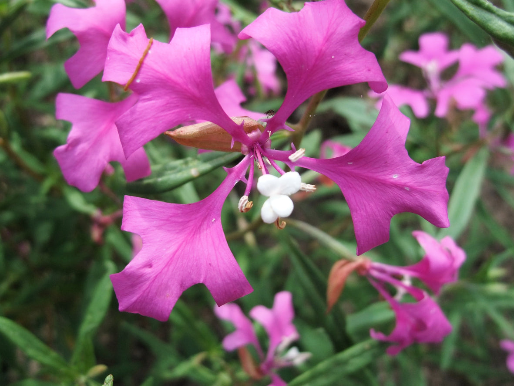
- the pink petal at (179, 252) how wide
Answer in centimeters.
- I'd put it at 1.3 cm.
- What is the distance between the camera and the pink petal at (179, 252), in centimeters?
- I'd estimate 5.9 cm.
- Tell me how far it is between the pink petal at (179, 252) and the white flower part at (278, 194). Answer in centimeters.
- About 1.1 cm apart.
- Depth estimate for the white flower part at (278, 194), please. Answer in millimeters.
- 61 mm, roughly.
